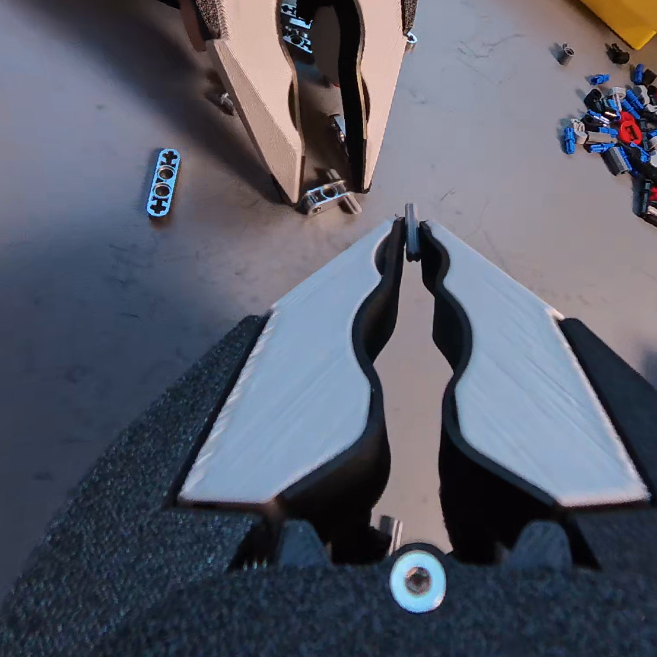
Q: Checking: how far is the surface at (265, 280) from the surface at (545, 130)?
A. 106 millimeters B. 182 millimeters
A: B
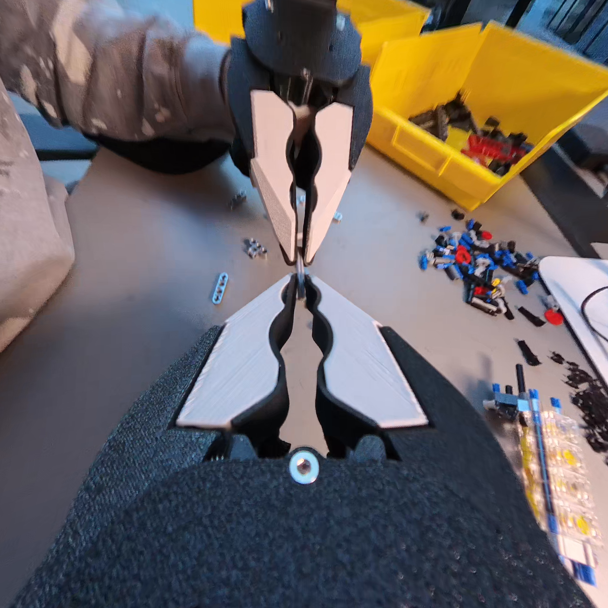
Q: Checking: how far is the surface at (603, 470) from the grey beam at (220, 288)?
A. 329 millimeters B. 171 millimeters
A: A
